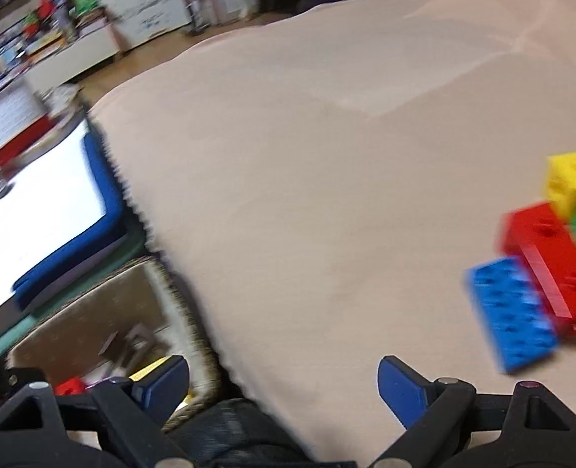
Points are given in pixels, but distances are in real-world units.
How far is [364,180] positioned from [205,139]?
0.203 m

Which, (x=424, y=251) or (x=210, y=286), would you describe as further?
(x=210, y=286)

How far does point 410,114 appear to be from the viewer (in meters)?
0.341

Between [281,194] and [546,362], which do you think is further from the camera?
[281,194]

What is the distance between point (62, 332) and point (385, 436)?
1.176 ft

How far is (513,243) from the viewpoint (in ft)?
0.636

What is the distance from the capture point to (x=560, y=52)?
380 mm

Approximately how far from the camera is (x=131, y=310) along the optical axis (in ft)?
1.272

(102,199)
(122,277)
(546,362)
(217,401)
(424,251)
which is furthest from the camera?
(102,199)

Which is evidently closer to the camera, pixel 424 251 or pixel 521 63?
pixel 424 251

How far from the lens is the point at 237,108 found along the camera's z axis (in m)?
0.440

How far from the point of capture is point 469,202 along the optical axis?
25.4 cm

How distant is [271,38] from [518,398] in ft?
2.373

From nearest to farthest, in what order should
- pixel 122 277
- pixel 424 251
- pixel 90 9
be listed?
1. pixel 424 251
2. pixel 122 277
3. pixel 90 9

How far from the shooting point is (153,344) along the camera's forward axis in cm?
38.5

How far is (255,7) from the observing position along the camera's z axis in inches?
86.47

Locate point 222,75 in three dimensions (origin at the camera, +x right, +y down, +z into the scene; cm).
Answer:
(-10.2, -25.5, 54.9)

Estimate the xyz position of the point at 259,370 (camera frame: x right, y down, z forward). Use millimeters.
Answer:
(-20, 93, 244)

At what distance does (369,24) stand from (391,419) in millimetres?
687

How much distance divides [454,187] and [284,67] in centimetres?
35.5

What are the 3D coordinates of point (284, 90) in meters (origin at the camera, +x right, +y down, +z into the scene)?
(-0.005, -0.180, 0.445)

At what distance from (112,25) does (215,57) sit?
88.29 inches

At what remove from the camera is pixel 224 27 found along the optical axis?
222.9 centimetres
